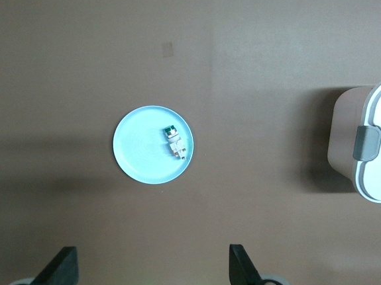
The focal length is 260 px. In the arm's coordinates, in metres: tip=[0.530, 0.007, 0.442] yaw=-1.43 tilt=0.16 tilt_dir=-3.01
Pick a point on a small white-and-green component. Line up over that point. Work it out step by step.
Small white-and-green component: at (176, 143)
Where the gripper would land: (166, 134)
Gap right in the image ≈ 0.022 m
Gap up in the image ≈ -0.019 m
Image right, in the arm's axes = (cos(yaw), sin(yaw)) = (cos(-1.43), sin(-1.43)) = (0.140, -0.990)
Image up, in the arm's axes = (-sin(yaw), cos(yaw)) = (0.990, 0.140)
Move = gap right * image right + gap up * image up = 0.022 * (0.140, -0.990) + (-0.019) * (0.990, 0.140) = (-0.016, -0.024) m
Goal = tip + move = (0.530, 0.007) + (-0.016, -0.024) = (0.514, -0.017) m
Distance to move = sqrt((-0.016)^2 + (-0.024)^2) = 0.029 m
Lined up before moving (within 0.02 m)? 0.029 >= 0.02, so no
